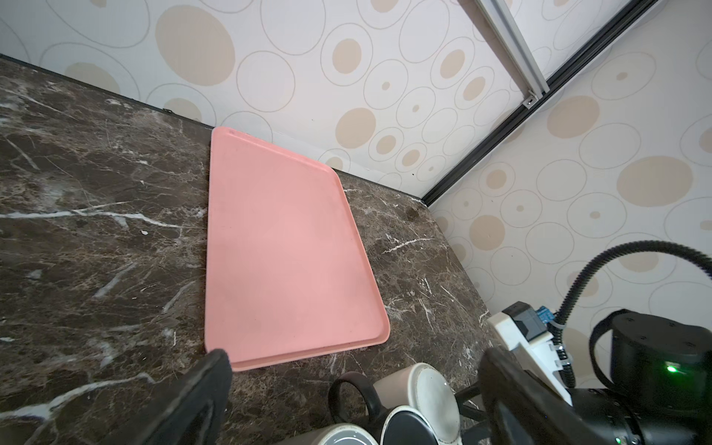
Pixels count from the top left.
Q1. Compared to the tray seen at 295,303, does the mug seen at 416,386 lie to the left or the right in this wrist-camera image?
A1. right

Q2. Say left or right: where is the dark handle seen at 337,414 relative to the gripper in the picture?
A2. left

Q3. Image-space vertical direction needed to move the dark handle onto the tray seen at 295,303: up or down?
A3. up

